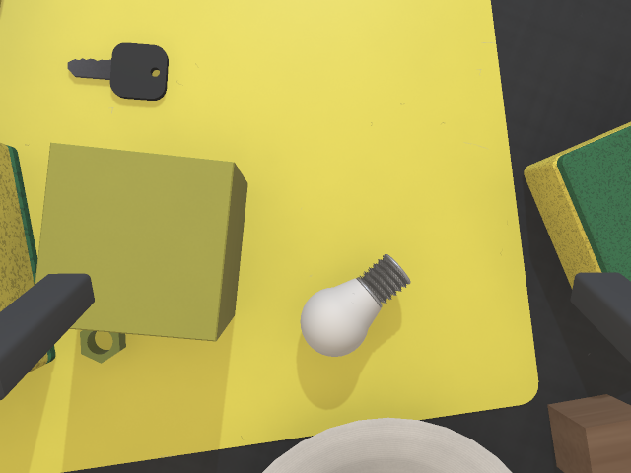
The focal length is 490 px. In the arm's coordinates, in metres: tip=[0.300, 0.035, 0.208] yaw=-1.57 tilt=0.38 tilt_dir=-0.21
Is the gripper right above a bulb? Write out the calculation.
Bulb: pixel (350, 308)
Going straight down, the gripper lands at: (307, 265)
Gap right in the picture ~ 0.016 m
Gap up in the picture ~ -0.017 m
Picture right, in the arm's axes = (cos(yaw), sin(yaw)) = (cos(-1.57), sin(-1.57)) = (0.001, -1.000)
Picture up, in the arm's axes = (-sin(yaw), cos(yaw)) = (1.000, 0.001)
Move = gap right * picture right + gap up * picture up = 0.016 * (0.001, -1.000) + (-0.017) * (1.000, 0.001) = (-0.017, -0.016) m
Target = tip + move = (0.300, 0.035) + (-0.017, -0.016) = (0.283, 0.019) m
Distance to move = sqrt((-0.017)**2 + (-0.016)**2) = 0.023 m
Lined up (within 0.02 m)? 0.023 >= 0.02, so no
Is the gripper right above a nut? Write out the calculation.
Nut: pixel (96, 351)
Going straight down, the gripper lands at: (307, 265)
Gap right in the picture ~ -0.091 m
Gap up in the picture ~ -0.037 m
Picture right, in the arm's axes = (cos(yaw), sin(yaw)) = (cos(-1.57), sin(-1.57)) = (0.001, -1.000)
Picture up, in the arm's axes = (-sin(yaw), cos(yaw)) = (1.000, 0.001)
Move = gap right * picture right + gap up * picture up = -0.091 * (0.001, -1.000) + (-0.037) * (1.000, 0.001) = (-0.037, 0.091) m
Target = tip + move = (0.300, 0.035) + (-0.037, 0.091) = (0.263, 0.126) m
Distance to move = sqrt((-0.037)**2 + 0.091**2) = 0.098 m
Lined up (within 0.02 m)? 0.098 >= 0.02, so no
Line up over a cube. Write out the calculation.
Cube: pixel (592, 435)
Going straight down, the gripper lands at: (307, 265)
Gap right in the picture ~ 0.114 m
Gap up in the picture ~ -0.068 m
Picture right, in the arm's axes = (cos(yaw), sin(yaw)) = (cos(-1.57), sin(-1.57)) = (0.001, -1.000)
Picture up, in the arm's axes = (-sin(yaw), cos(yaw)) = (1.000, 0.001)
Move = gap right * picture right + gap up * picture up = 0.114 * (0.001, -1.000) + (-0.068) * (1.000, 0.001) = (-0.068, -0.114) m
Target = tip + move = (0.300, 0.035) + (-0.068, -0.114) = (0.232, -0.079) m
Distance to move = sqrt((-0.068)**2 + (-0.114)**2) = 0.133 m
Lined up to begin with (within 0.02 m)? 0.133 >= 0.02, so no
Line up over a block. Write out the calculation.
Block: pixel (146, 238)
Going straight down, the gripper lands at: (307, 265)
Gap right in the picture ~ -0.055 m
Gap up in the picture ~ 0.011 m
Picture right, in the arm's axes = (cos(yaw), sin(yaw)) = (cos(-1.57), sin(-1.57)) = (0.001, -1.000)
Picture up, in the arm's axes = (-sin(yaw), cos(yaw)) = (1.000, 0.001)
Move = gap right * picture right + gap up * picture up = -0.055 * (0.001, -1.000) + 0.011 * (1.000, 0.001) = (0.011, 0.055) m
Target = tip + move = (0.300, 0.035) + (0.011, 0.055) = (0.311, 0.090) m
Distance to move = sqrt(0.011**2 + 0.055**2) = 0.056 m
Lined up to begin with (within 0.02 m)? 0.056 >= 0.02, so no
